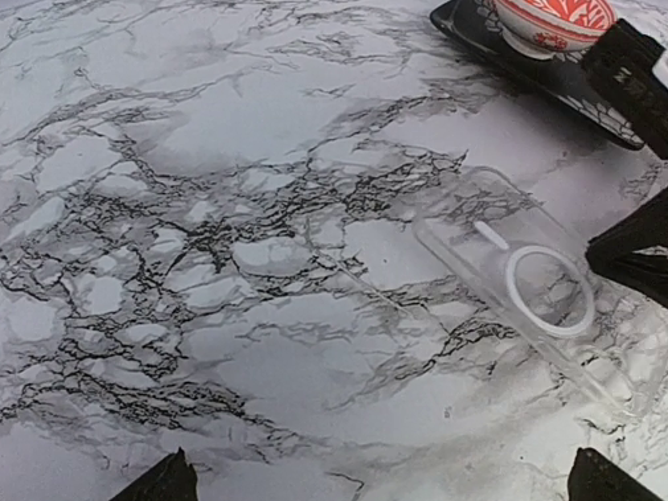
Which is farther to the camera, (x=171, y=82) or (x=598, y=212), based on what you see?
(x=171, y=82)

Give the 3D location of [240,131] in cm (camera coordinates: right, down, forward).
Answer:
(-5.8, -7.3, 26.5)

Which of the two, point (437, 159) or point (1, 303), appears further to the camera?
point (437, 159)

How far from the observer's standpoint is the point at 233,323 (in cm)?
20.7

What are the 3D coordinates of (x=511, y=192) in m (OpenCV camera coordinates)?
(0.108, -0.036, 0.257)

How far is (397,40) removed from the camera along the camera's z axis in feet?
1.064

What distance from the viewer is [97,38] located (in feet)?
1.016

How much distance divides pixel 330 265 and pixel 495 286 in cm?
8.8

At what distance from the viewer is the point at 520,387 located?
19.8 cm

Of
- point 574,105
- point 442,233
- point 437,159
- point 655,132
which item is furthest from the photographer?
point 574,105

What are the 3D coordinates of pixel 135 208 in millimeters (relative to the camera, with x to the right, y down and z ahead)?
(-111, -23, 234)

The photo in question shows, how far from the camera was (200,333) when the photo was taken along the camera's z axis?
203mm

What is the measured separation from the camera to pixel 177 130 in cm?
26.3

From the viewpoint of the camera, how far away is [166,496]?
82 mm

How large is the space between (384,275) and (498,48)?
0.744 feet

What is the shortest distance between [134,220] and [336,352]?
13.1 cm

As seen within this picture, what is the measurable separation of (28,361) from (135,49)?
0.240 m

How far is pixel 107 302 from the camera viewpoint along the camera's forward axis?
0.206 meters

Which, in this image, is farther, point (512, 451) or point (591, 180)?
point (591, 180)

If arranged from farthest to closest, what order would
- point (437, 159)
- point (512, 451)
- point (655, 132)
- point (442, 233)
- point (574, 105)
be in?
point (574, 105), point (437, 159), point (442, 233), point (512, 451), point (655, 132)

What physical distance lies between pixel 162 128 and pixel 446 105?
0.190 m

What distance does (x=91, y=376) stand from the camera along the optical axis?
18.8 cm

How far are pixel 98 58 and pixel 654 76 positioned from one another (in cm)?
35.7
